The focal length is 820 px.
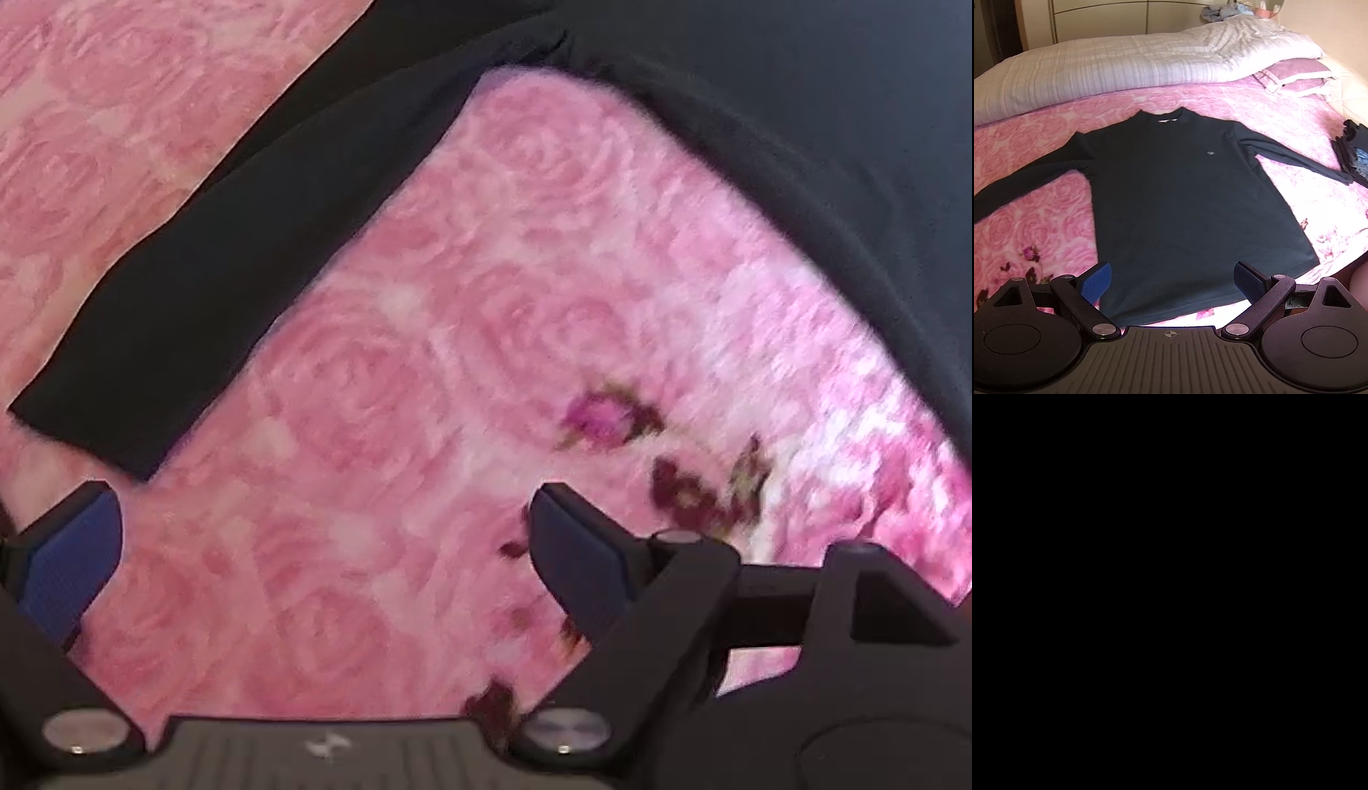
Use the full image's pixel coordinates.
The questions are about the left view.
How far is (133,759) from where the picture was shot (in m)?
0.059

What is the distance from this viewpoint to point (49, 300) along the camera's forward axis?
1.517 feet

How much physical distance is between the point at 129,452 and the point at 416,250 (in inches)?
7.87

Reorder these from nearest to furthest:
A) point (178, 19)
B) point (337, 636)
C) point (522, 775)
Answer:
point (522, 775) < point (337, 636) < point (178, 19)

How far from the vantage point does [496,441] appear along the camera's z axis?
0.424 m

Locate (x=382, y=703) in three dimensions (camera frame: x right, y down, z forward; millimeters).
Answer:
(-44, 149, 373)

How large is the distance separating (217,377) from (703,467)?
26.6 cm

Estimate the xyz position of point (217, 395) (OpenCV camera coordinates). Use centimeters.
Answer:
(-14.7, 0.1, 43.3)

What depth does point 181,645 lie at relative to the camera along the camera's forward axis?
382mm

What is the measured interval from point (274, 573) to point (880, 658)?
36.2 cm

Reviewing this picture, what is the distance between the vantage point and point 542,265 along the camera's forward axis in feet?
1.518

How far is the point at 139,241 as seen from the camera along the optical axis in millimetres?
472

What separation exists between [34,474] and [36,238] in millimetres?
173

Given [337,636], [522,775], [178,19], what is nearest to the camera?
[522,775]

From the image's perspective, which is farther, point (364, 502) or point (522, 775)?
point (364, 502)

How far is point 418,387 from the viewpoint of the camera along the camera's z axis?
436 mm

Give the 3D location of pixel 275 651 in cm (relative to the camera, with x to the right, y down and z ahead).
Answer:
(-10.0, 12.9, 38.3)

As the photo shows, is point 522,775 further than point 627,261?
No

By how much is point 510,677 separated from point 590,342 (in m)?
0.180

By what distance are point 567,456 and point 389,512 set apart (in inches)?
3.73

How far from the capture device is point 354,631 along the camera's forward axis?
388mm

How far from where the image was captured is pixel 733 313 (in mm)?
446

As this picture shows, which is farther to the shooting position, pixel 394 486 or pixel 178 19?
pixel 178 19
